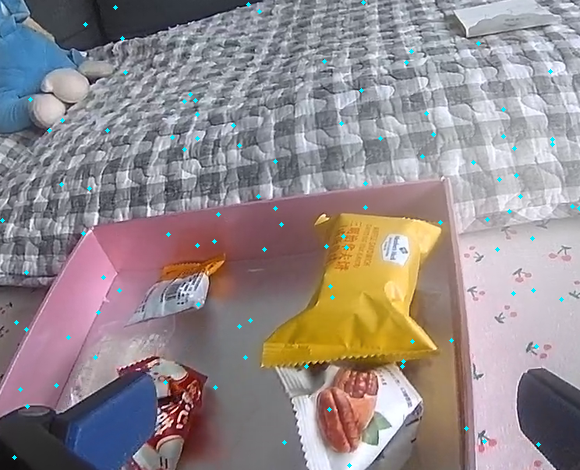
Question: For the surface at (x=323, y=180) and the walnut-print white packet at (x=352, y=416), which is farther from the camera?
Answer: the surface at (x=323, y=180)

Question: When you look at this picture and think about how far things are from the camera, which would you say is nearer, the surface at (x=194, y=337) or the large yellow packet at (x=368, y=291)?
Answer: the large yellow packet at (x=368, y=291)

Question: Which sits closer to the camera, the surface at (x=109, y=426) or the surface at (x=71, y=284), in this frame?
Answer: the surface at (x=109, y=426)

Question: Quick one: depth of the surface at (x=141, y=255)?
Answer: 40.8 cm

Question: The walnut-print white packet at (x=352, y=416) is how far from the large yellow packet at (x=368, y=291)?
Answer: 5.4 cm

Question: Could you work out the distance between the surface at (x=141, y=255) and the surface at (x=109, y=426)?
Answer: 31.1 cm

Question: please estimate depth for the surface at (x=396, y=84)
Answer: 40.3 cm

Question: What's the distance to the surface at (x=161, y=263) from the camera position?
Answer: 41.0 cm

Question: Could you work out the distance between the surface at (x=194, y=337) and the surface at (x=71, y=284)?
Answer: 9.7 cm

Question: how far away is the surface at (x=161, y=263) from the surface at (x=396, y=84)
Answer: 21.2 cm

